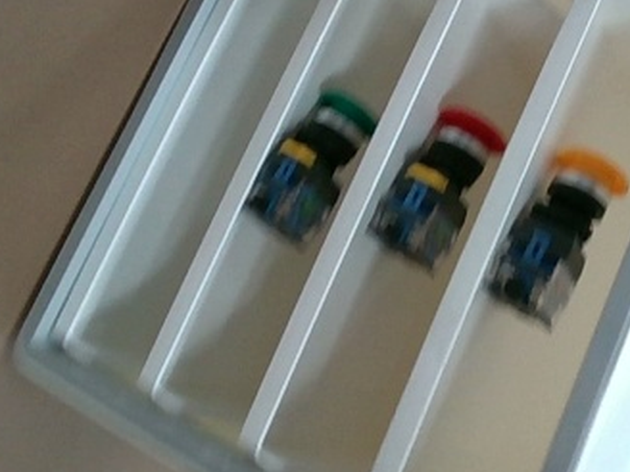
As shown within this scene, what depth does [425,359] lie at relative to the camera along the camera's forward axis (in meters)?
0.304

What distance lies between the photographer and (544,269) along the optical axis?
0.313m

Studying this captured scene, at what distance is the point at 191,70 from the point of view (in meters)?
0.423

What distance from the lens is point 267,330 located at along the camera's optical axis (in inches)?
15.46

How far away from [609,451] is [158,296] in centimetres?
25.1

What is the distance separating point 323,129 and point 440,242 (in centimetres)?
8.6

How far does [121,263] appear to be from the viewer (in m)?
0.423

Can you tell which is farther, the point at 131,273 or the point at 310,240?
the point at 131,273

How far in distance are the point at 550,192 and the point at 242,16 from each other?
20.6 centimetres

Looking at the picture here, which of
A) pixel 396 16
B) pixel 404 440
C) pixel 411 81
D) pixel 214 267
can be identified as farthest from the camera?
pixel 396 16

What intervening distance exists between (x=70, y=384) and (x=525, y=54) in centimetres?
28.4

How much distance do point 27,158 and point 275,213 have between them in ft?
0.404

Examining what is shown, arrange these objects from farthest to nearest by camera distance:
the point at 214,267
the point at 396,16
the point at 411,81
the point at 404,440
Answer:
1. the point at 396,16
2. the point at 214,267
3. the point at 411,81
4. the point at 404,440

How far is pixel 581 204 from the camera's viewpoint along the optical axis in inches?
12.63

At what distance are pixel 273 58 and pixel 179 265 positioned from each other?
127 millimetres

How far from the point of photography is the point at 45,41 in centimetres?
37.4

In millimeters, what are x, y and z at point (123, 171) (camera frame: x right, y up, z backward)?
(-100, 35, -419)

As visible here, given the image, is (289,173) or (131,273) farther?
(131,273)

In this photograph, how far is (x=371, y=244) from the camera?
0.363m

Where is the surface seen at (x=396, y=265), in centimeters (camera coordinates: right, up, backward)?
(4.1, -1.5, -37.1)

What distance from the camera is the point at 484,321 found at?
0.328 meters

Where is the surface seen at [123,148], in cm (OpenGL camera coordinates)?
(-10.0, 4.7, -41.9)

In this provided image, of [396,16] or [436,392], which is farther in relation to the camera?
[396,16]
